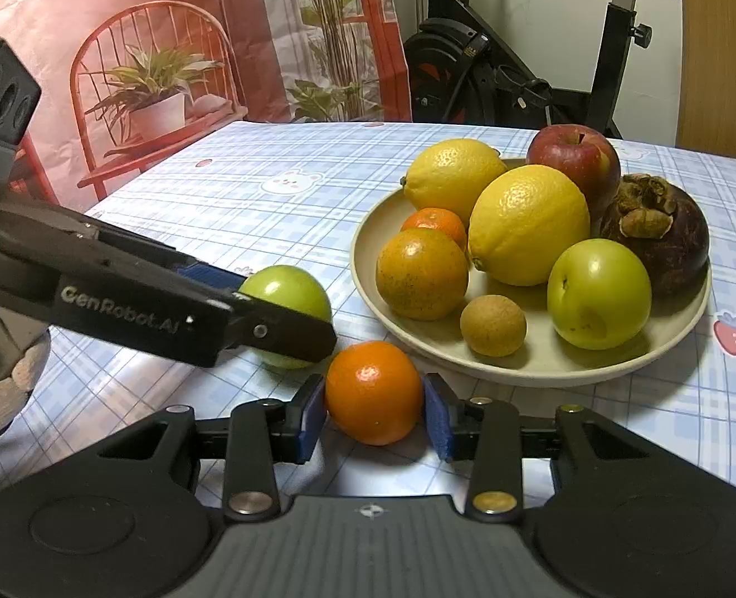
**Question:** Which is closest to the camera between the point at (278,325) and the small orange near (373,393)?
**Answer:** The small orange near (373,393)

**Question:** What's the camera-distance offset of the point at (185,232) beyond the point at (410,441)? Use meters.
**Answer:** Roughly 0.182 meters

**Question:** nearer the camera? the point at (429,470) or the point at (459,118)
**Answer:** The point at (429,470)

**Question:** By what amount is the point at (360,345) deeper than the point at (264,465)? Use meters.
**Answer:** Roughly 0.069 meters

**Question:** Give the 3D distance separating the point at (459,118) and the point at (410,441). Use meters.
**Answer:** Roughly 1.218 meters

